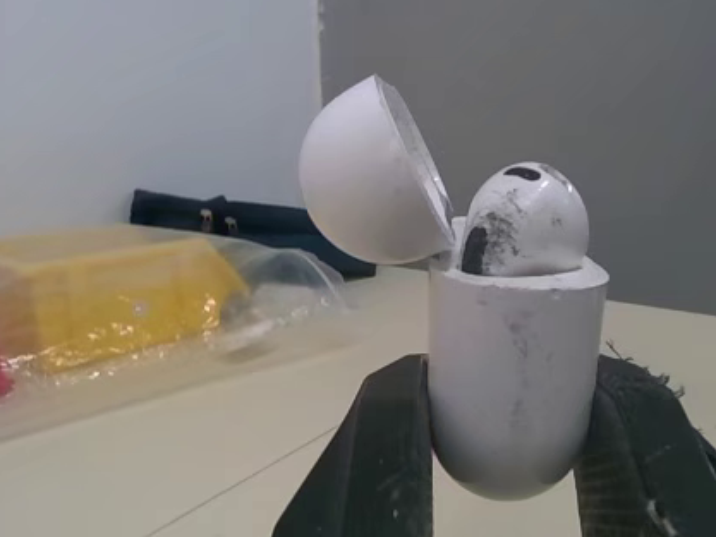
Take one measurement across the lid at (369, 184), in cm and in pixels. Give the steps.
True size ≈ 2.1 cm
Edges: (332, 100), (404, 261)
Size in pixels = √((404 − 332)² + (261 − 100)²) = 176 px
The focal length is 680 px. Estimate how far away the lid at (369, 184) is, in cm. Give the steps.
Distance from the camera = focal length × true size ÷ size in pixels = 680 × 2.1 ÷ 176 = 8.1 cm
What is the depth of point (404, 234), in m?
0.08
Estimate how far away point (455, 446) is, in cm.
8.1
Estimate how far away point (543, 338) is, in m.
0.07
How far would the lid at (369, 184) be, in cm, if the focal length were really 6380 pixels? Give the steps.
Distance from the camera = focal length × true size ÷ size in pixels = 6380 × 2.1 ÷ 176 = 76.1 cm
